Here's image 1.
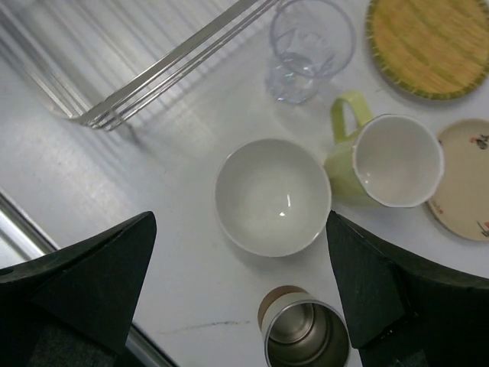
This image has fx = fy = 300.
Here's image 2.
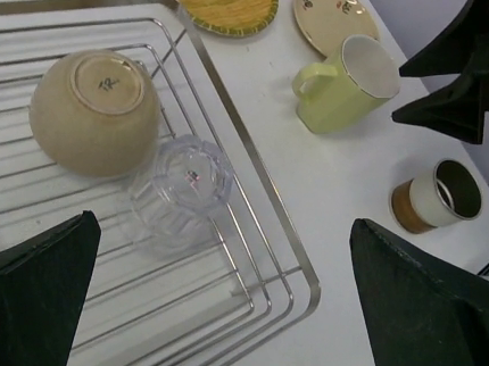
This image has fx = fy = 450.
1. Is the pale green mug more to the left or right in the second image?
right
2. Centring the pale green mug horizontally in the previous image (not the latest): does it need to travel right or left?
left
